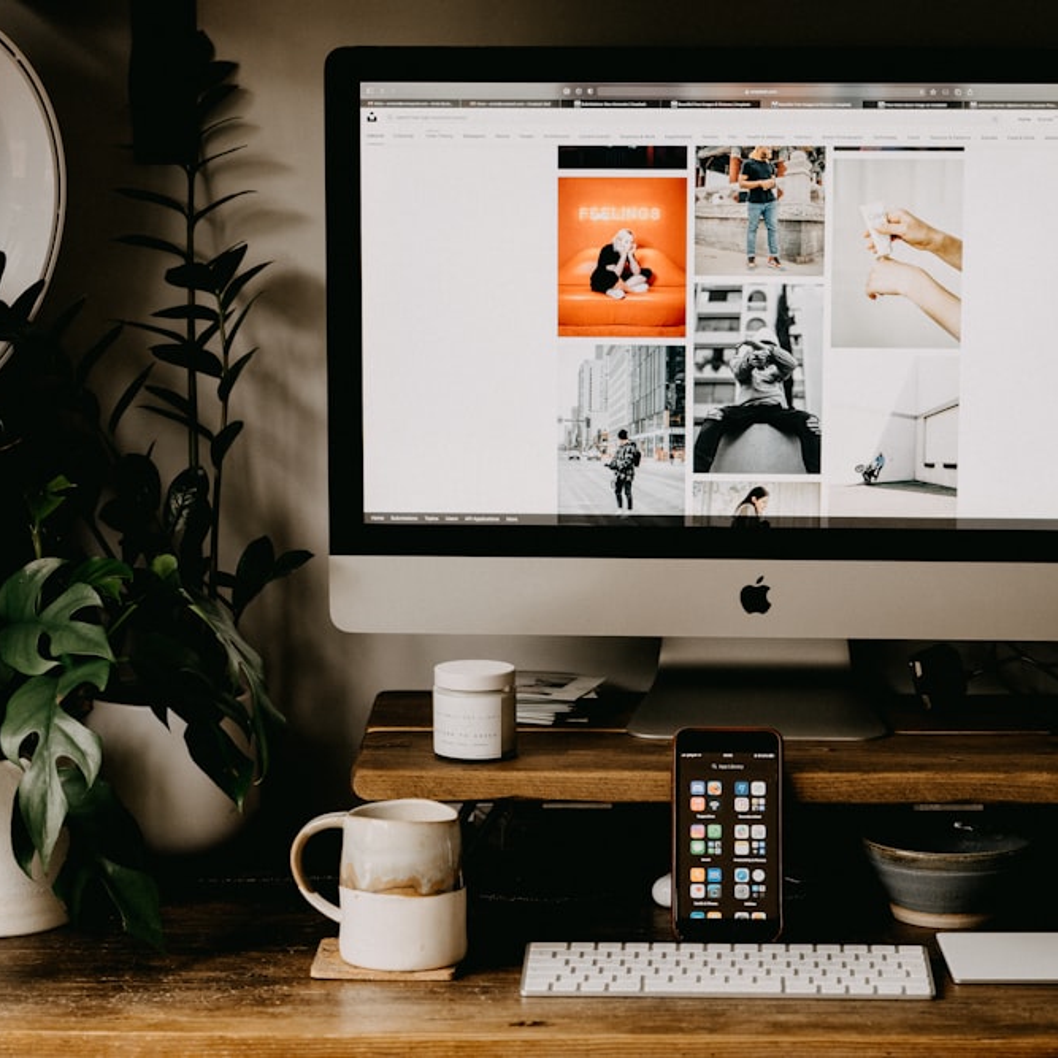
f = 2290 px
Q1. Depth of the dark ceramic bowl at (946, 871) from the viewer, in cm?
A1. The camera is 163.5 centimeters from the dark ceramic bowl at (946, 871).

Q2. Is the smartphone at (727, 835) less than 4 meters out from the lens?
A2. yes

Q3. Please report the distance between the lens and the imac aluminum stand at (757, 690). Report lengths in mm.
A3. I'd say 1748 millimeters.

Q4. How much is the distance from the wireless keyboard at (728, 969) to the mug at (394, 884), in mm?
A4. My estimate is 233 millimeters.

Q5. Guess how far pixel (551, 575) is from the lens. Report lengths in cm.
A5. 171.1 centimeters.

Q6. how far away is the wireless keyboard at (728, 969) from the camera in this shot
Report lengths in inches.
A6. Looks like 60.9 inches.

